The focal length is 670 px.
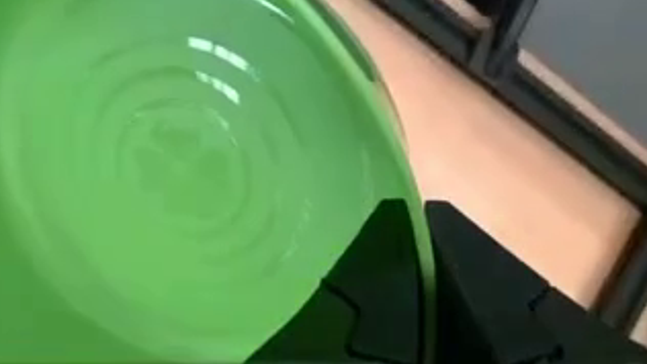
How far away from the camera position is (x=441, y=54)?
0.381 metres

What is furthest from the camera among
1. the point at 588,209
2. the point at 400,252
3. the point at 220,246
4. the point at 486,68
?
the point at 588,209

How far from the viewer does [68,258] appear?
14.9 cm

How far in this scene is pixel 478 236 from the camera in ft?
0.295

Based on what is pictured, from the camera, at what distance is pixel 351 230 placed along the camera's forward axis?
0.133 metres

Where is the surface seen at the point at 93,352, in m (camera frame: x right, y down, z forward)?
(-0.048, 0.036, 0.145)

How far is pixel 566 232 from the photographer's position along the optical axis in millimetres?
406

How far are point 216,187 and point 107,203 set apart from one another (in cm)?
2.4

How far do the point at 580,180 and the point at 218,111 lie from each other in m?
0.328

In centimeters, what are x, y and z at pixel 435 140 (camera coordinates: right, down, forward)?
(6.5, -2.5, 38.2)

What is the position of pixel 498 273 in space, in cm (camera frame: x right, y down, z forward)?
(2.1, 1.1, 7.8)

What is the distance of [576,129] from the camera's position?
0.393 m

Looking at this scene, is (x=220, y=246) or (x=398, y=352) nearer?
(x=398, y=352)

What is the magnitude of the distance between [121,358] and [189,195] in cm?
3.8

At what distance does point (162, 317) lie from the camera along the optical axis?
0.496ft

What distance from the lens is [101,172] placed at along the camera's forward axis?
0.141 meters

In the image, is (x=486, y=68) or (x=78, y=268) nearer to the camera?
(x=78, y=268)

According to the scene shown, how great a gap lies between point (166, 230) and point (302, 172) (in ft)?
0.108

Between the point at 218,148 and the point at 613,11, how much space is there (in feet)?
4.706

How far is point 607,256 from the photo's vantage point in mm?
413

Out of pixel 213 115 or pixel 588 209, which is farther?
pixel 588 209

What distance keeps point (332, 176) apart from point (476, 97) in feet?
0.905

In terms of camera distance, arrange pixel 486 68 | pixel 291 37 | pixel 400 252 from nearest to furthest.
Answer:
1. pixel 400 252
2. pixel 291 37
3. pixel 486 68
